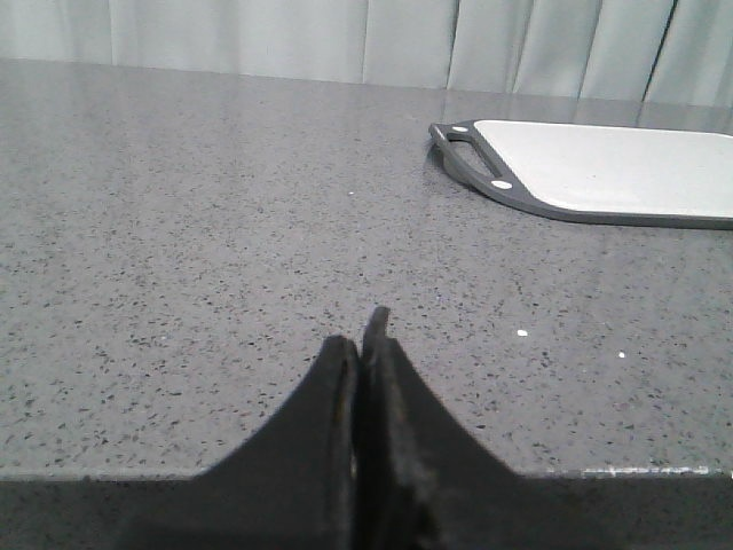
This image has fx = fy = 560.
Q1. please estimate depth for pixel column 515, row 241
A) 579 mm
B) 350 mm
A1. B) 350 mm

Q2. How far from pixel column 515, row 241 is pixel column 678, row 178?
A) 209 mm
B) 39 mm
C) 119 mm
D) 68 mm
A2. A) 209 mm

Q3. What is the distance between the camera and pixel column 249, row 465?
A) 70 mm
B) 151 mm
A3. A) 70 mm

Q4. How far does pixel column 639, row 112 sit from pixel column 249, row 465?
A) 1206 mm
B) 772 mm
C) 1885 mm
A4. B) 772 mm

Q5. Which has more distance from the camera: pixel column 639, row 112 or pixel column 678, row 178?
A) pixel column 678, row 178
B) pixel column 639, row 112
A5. B) pixel column 639, row 112

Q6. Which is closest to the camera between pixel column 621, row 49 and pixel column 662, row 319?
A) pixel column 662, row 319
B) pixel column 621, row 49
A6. A) pixel column 662, row 319

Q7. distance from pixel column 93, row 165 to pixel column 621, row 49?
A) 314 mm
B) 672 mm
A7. B) 672 mm

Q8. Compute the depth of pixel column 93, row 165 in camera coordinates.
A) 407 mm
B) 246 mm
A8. A) 407 mm

